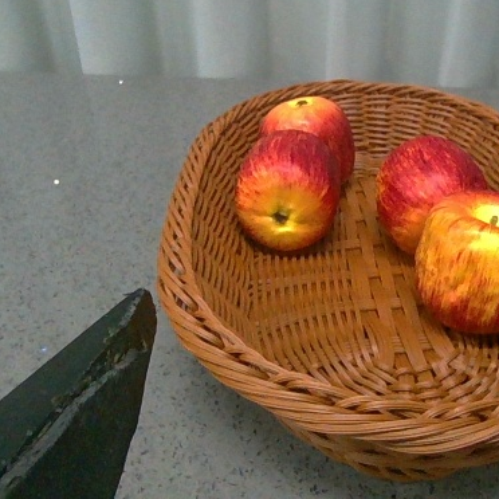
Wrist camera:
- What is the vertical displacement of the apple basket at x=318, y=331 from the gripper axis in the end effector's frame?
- 14.0 cm down.
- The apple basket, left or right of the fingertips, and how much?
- 1.0 cm left.
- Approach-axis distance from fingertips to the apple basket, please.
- 13.0 cm.
